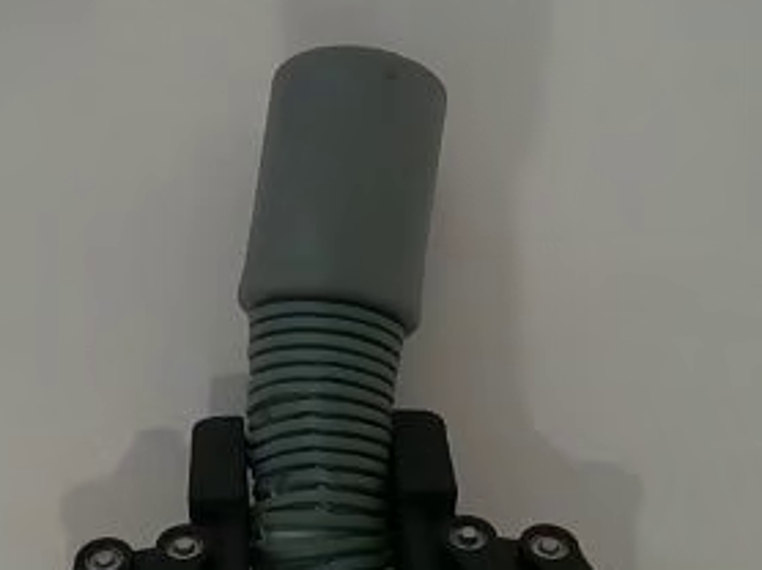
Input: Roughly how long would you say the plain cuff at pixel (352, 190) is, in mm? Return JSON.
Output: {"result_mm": 40}
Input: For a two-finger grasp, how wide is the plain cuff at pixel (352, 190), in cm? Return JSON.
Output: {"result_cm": 2.7}
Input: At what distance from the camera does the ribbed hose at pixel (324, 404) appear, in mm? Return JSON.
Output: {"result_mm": 160}
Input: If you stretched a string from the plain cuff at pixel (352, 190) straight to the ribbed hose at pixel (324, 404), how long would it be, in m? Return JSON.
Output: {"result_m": 0.033}
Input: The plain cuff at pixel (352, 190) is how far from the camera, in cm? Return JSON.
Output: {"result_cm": 16.3}
